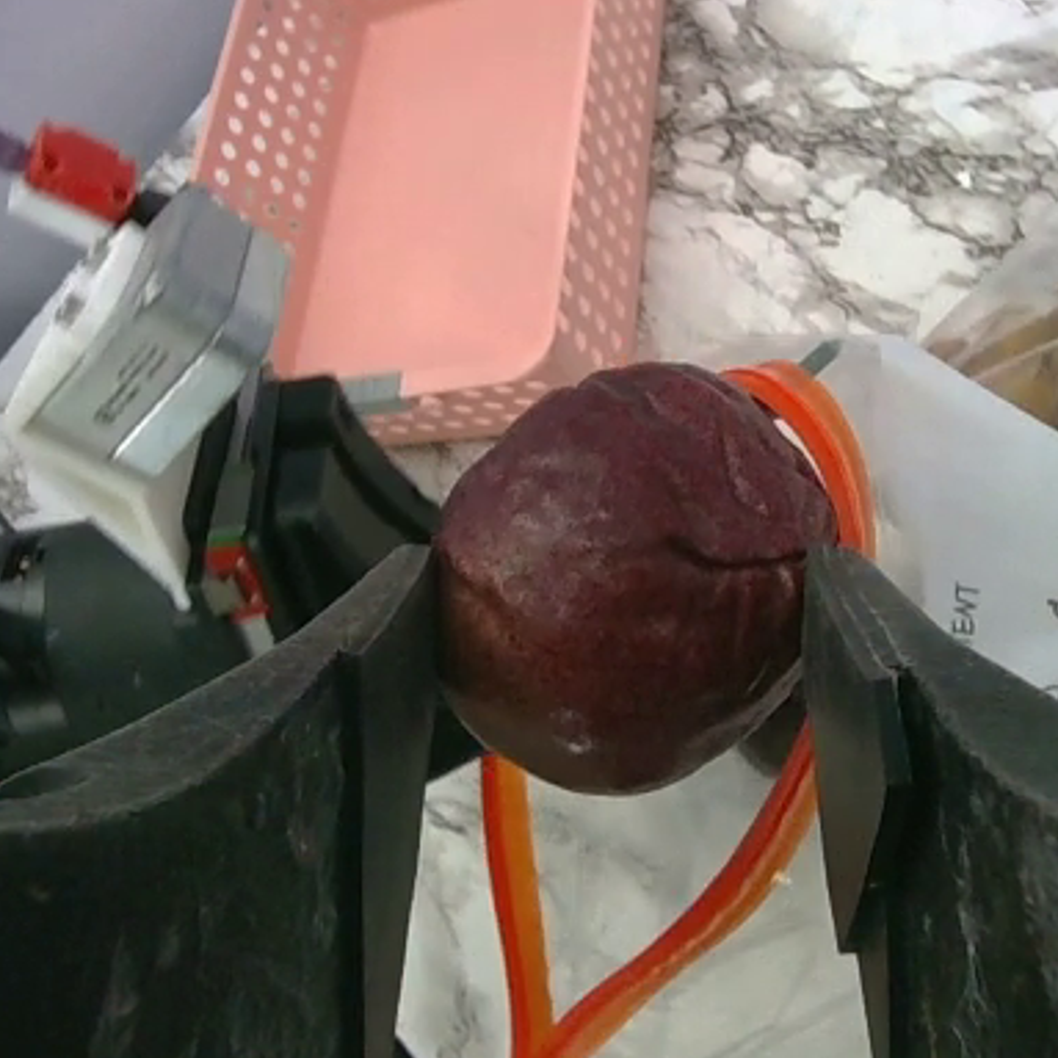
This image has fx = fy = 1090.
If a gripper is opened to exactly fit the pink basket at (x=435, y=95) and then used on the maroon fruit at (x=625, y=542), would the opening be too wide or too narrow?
too wide

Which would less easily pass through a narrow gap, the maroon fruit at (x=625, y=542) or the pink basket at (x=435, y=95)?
the pink basket

